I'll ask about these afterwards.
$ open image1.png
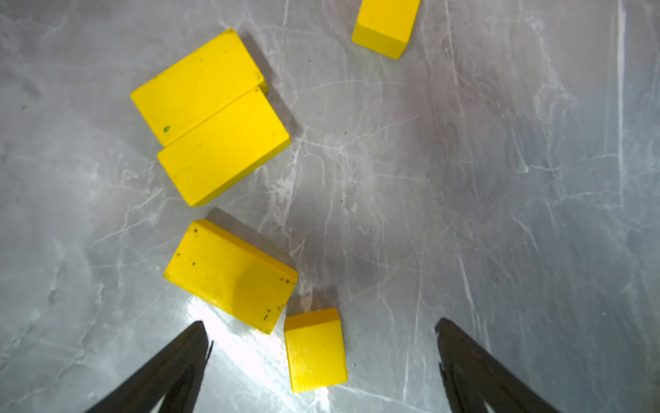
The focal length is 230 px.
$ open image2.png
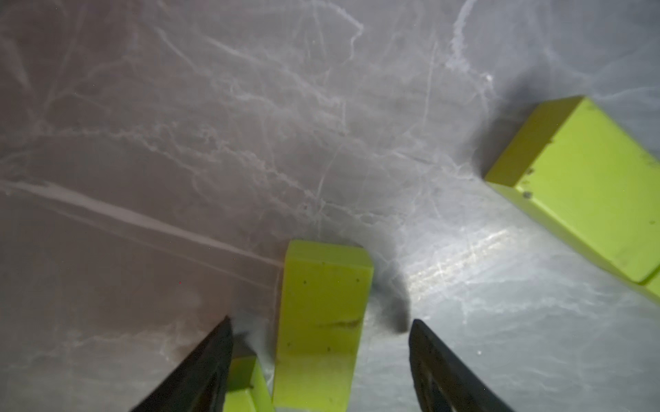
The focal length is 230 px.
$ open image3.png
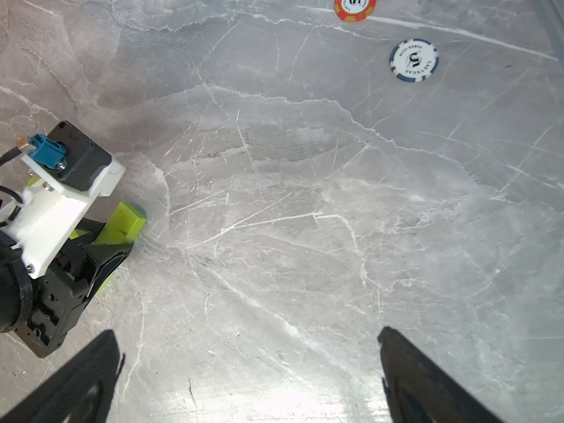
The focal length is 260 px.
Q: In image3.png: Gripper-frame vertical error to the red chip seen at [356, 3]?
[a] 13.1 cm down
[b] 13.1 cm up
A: [b] 13.1 cm up
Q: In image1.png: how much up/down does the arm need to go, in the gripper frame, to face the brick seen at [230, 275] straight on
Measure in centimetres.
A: 0.6 cm up
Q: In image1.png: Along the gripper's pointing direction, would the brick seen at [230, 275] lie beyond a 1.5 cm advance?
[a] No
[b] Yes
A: [b] Yes
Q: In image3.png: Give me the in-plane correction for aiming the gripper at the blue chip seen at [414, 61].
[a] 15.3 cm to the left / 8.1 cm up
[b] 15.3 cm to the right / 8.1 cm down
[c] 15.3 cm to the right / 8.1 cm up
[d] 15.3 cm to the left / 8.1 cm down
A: [c] 15.3 cm to the right / 8.1 cm up
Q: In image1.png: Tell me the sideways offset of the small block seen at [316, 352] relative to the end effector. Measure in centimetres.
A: 0.4 cm to the left
